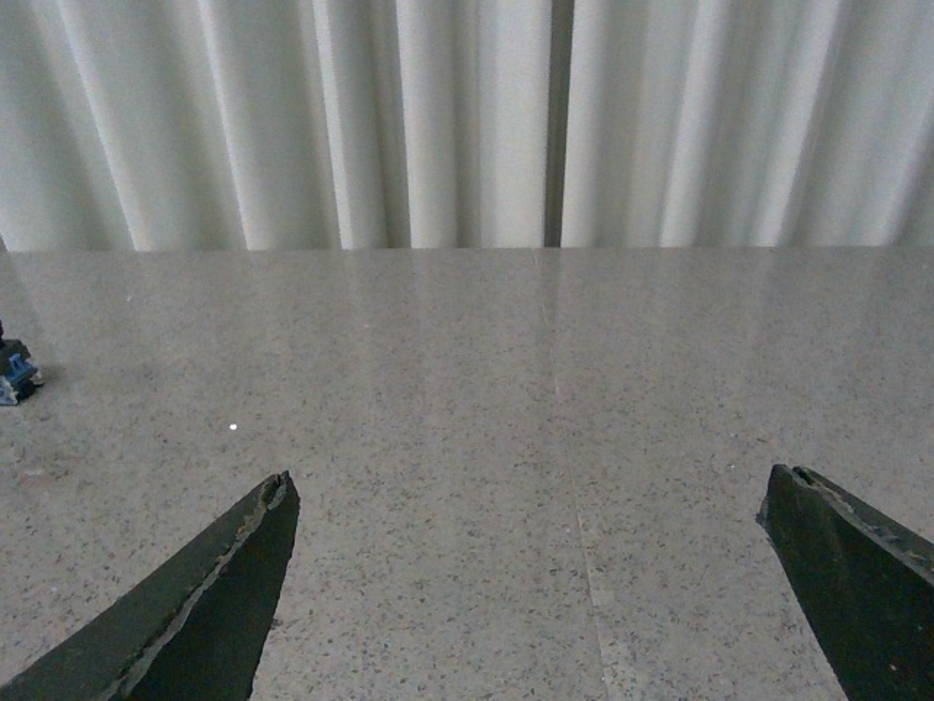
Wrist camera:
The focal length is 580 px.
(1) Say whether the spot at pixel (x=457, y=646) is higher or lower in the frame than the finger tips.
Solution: lower
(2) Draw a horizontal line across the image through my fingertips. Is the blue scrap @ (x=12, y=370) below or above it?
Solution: above
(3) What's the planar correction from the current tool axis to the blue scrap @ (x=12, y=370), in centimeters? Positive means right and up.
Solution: [-33.0, -14.1]
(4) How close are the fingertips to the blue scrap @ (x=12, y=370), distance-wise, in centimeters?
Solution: 44.9
